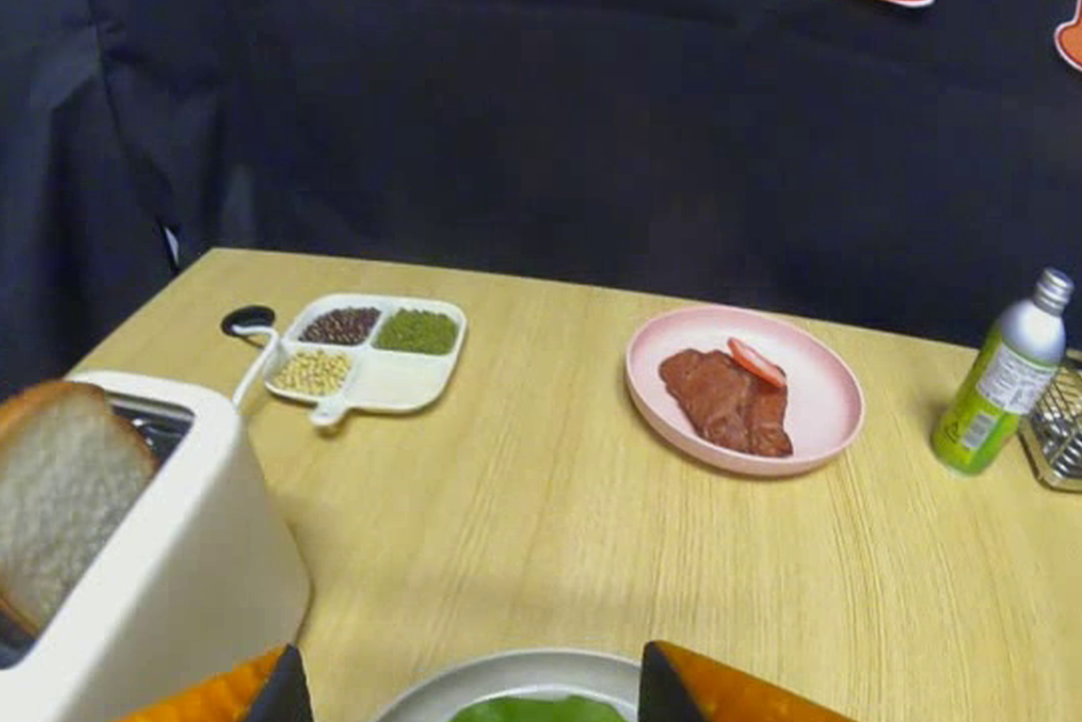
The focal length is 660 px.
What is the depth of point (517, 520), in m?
0.41
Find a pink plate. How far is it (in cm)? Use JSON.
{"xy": [828, 408], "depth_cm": 48.5}
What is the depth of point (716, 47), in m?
0.53
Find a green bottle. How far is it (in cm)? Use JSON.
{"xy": [998, 380], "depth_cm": 37.2}
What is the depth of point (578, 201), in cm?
70.8
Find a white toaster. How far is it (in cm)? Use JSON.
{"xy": [137, 608], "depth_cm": 18.3}
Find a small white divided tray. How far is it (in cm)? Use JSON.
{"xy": [371, 384], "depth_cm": 50.2}
